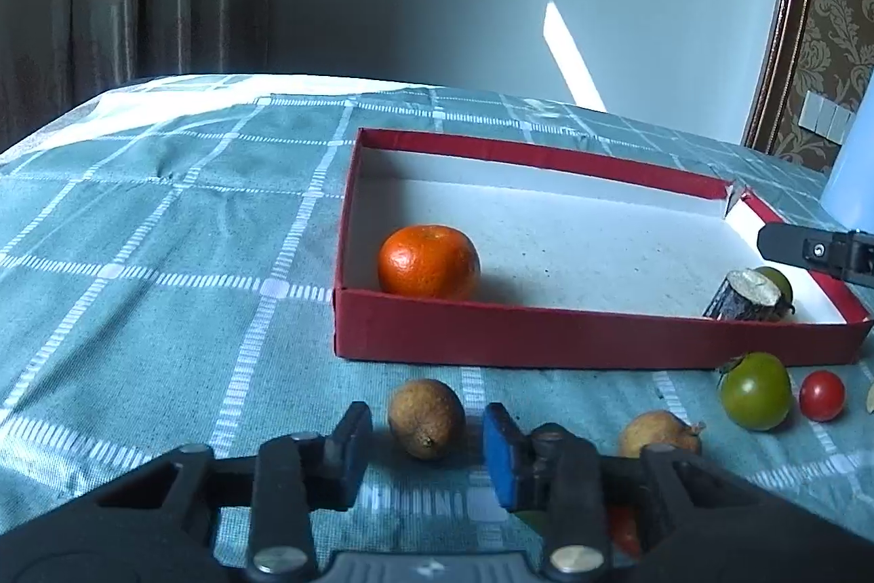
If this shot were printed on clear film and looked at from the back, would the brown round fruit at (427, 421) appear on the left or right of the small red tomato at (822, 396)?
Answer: right
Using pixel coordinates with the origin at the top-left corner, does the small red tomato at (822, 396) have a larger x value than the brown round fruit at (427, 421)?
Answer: yes
